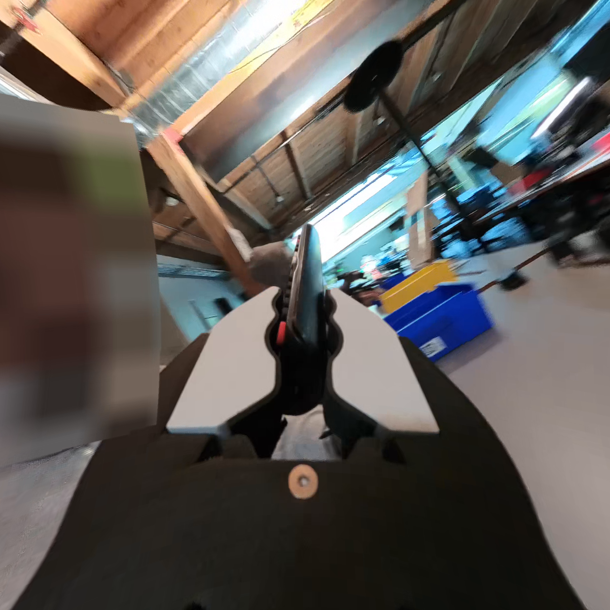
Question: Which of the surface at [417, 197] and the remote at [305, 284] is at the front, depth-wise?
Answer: remote at [305, 284]

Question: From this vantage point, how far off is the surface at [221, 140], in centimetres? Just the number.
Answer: 227.8

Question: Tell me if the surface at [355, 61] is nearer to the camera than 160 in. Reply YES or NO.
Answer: YES

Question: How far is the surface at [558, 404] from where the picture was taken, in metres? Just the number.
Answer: 0.298

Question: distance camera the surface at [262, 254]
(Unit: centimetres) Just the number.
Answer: 126.6

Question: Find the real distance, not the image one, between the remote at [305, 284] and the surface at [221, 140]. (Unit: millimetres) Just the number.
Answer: 2701

